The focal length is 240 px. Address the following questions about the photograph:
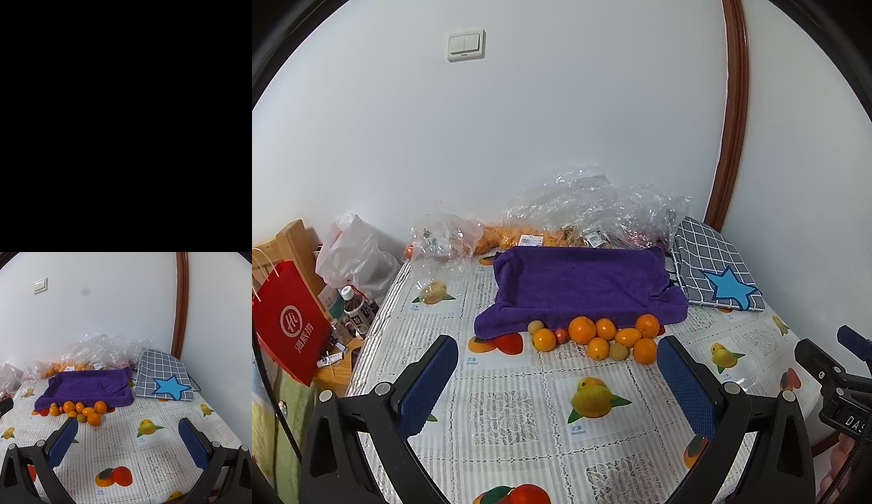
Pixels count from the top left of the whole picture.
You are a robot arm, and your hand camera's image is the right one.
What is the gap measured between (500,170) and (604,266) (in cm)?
35.7

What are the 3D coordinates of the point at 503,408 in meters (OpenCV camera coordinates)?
(-0.067, 0.172, 0.252)

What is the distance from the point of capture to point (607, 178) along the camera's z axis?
0.625 metres

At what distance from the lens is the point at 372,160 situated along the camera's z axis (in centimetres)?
46.2

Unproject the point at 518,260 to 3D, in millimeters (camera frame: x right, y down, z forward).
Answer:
(-85, -18, 502)

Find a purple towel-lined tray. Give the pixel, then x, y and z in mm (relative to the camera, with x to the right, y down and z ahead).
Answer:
[582, 287], at (46, 36, 465)

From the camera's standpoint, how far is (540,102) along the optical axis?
48.4 cm

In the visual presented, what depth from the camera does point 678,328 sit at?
384 mm

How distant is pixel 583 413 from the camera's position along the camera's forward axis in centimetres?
25.4

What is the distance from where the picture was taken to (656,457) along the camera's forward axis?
19.6 centimetres

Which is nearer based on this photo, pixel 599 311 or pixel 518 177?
pixel 599 311

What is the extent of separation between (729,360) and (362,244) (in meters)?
0.820

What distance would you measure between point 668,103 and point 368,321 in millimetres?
958

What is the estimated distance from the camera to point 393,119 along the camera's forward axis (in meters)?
0.418

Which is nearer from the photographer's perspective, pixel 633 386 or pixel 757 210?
pixel 633 386

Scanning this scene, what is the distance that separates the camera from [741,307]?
1.339ft

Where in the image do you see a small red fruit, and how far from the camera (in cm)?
(561, 335), 34.6 cm

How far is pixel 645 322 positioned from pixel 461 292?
33.7 centimetres

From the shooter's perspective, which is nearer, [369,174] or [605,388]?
[605,388]

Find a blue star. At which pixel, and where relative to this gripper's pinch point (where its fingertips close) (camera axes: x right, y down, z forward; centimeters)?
(730,287), offset (40.5, 0.8, 32.6)

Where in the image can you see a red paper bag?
(287, 322)
